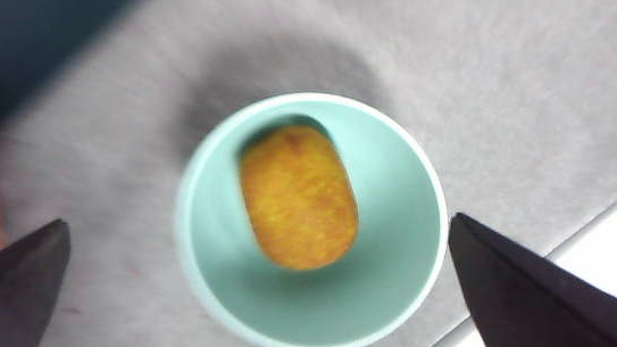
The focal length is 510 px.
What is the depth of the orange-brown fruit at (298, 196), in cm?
25.3
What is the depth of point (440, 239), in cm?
24.3
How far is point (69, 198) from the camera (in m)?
0.300
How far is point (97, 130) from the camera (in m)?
0.295
